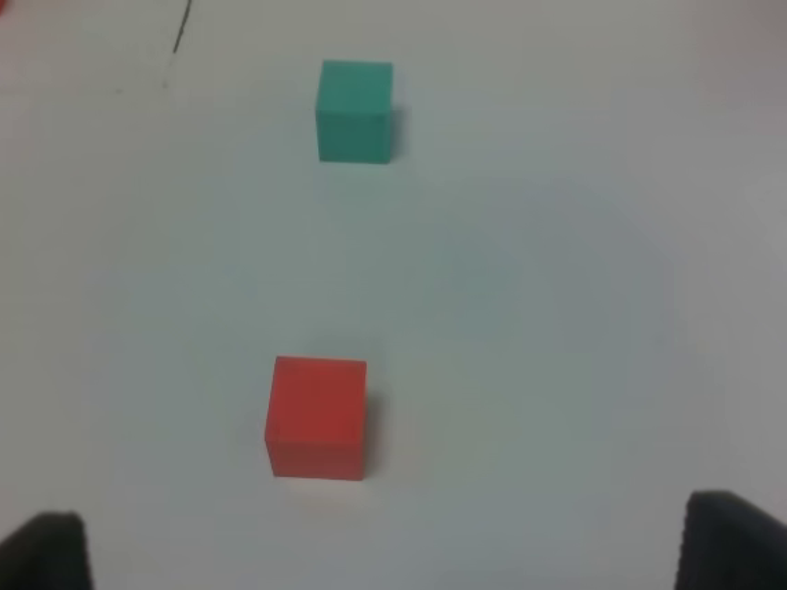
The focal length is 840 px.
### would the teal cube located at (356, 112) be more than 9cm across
No.

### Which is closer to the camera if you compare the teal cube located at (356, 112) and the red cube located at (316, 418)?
red cube

